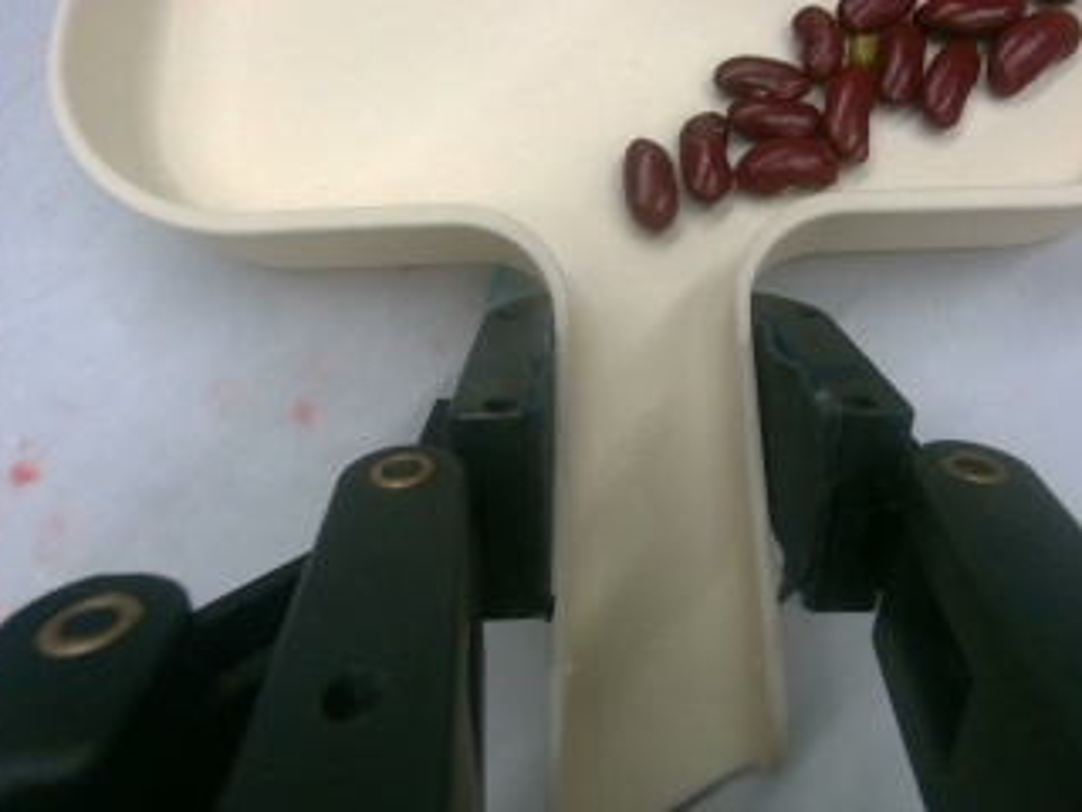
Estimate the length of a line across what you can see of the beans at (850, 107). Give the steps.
Actual size ≈ 1.4 cm
Edge pixels: (850, 65), (850, 164)
Size in pixels = 164 − 65 = 99 px
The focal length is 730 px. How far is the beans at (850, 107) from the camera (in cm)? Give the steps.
Distance from the camera = focal length × actual size / size in pixels = 730 × 1.4 / 99 = 10.3 cm
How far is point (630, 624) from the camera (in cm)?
9.3
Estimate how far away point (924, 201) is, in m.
0.09
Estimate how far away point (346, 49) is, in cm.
11.4
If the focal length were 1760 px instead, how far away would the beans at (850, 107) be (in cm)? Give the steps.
Distance from the camera = focal length × actual size / size in pixels = 1760 × 1.4 / 99 = 24.9 cm
